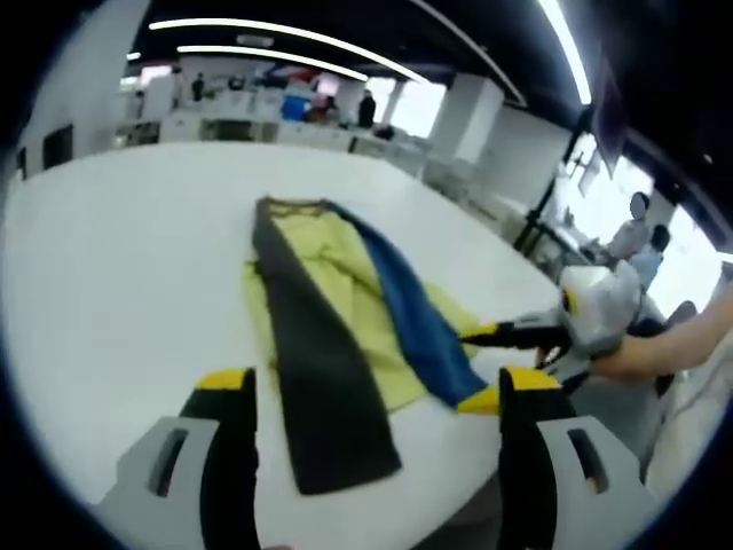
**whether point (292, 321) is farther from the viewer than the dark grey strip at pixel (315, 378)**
Yes

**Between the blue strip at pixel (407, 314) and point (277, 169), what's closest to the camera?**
blue strip at pixel (407, 314)

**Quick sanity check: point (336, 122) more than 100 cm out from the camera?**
Yes

